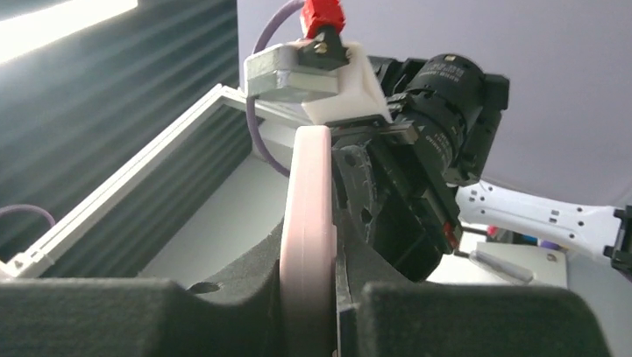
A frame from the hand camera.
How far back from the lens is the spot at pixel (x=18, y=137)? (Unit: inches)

Approx. 75 in.

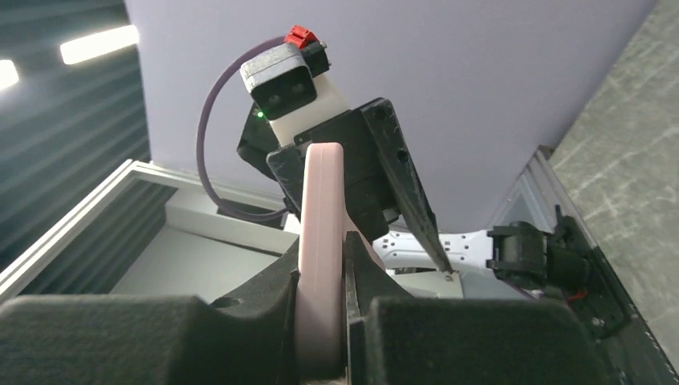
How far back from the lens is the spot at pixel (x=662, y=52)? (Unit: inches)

Approx. 19 in.

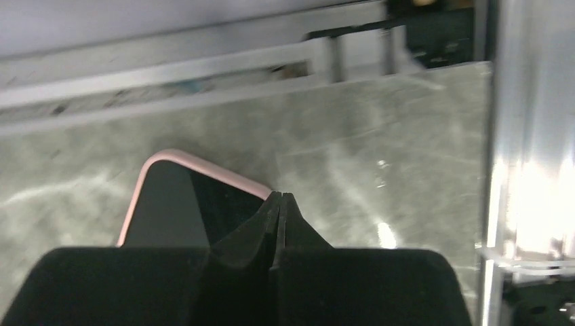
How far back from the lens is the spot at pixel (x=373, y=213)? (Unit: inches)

Approx. 7 in.

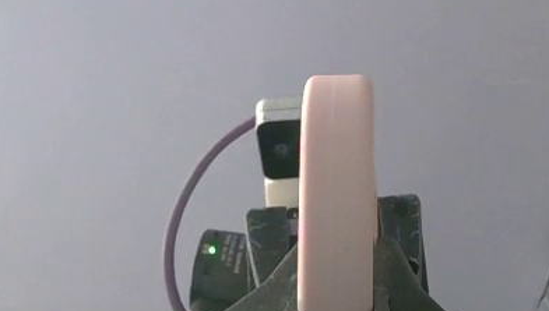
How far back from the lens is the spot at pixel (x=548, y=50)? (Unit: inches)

Approx. 28 in.

